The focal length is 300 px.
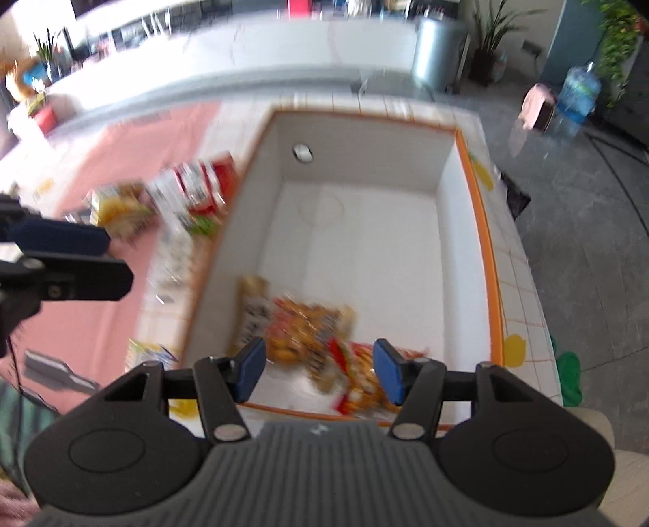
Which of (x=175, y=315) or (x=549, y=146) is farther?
(x=549, y=146)

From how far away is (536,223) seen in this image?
0.934 meters

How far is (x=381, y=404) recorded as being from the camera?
25.3cm

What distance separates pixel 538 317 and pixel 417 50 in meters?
1.544

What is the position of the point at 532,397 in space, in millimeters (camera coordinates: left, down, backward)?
(-57, 34, -62)

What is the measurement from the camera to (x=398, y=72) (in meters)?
1.424

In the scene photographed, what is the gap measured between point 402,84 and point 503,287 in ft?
4.824

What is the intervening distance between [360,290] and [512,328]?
190 millimetres

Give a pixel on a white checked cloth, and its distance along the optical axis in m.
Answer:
(523, 284), 0.332 m

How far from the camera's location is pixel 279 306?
293 millimetres

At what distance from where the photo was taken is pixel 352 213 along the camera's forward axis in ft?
1.219

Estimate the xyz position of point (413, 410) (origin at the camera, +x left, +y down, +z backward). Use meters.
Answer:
(-0.022, 0.033, -0.065)

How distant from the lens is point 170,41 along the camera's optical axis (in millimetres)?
1172

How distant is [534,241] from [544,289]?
193mm

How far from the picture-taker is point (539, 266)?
0.849m

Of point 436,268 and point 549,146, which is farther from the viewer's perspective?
point 549,146

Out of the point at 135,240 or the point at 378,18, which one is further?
the point at 378,18

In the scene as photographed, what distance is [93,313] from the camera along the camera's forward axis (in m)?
0.306
